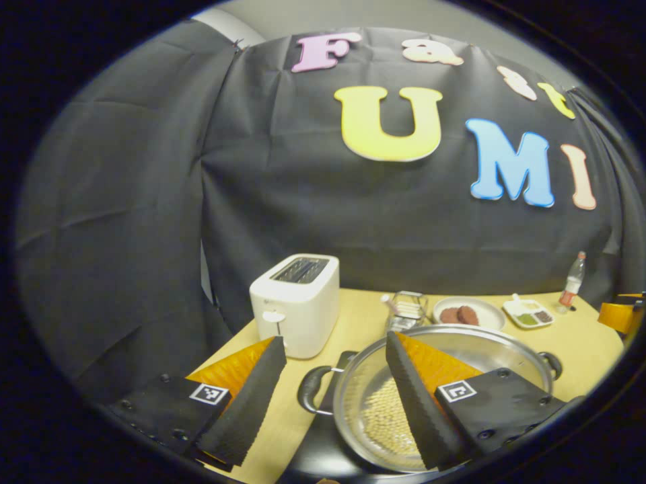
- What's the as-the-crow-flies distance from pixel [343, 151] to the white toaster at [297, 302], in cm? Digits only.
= 51.8
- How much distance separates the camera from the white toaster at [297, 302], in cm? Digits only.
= 32.6
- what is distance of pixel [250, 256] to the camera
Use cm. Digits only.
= 75.3
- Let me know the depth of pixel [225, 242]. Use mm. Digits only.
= 748
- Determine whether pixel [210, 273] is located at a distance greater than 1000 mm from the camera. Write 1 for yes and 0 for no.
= 0
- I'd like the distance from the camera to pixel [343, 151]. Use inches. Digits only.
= 23.8
